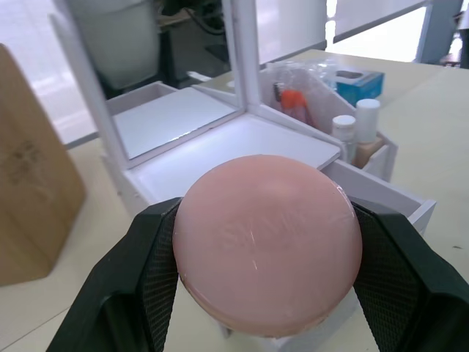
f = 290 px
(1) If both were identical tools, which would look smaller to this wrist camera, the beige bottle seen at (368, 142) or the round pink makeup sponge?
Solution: the beige bottle
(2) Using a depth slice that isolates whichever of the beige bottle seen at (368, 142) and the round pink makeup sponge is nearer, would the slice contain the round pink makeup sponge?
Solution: yes
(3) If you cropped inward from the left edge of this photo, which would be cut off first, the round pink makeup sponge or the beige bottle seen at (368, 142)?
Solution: the round pink makeup sponge
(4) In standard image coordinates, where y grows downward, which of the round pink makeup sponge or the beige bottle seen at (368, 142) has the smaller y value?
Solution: the beige bottle
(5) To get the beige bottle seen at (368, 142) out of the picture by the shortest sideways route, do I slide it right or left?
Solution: right
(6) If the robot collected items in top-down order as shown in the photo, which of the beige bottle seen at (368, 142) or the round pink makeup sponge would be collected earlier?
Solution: the beige bottle
